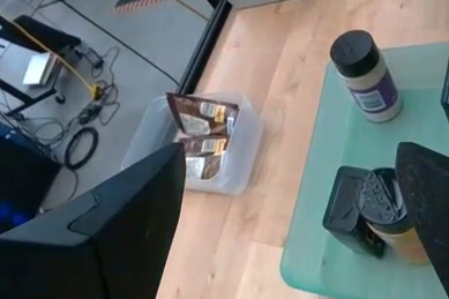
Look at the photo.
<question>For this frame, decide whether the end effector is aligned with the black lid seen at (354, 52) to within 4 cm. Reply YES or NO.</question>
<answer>NO.</answer>
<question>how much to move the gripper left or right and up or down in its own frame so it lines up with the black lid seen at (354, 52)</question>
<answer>3.4 in right, then 1.0 in down.</answer>
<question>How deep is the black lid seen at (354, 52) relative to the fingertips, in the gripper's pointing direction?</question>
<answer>10.1 in.</answer>
